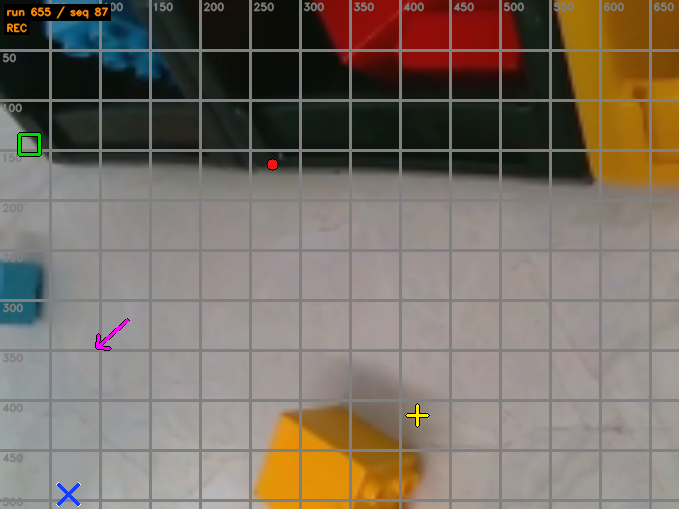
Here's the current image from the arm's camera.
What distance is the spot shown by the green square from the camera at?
40.5 cm
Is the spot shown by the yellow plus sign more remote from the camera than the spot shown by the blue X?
no
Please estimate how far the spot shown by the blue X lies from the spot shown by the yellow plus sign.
20.5 cm
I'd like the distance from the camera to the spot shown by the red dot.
25.3 cm
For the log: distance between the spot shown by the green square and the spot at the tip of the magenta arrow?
12.2 cm
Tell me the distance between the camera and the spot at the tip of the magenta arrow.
35.7 cm
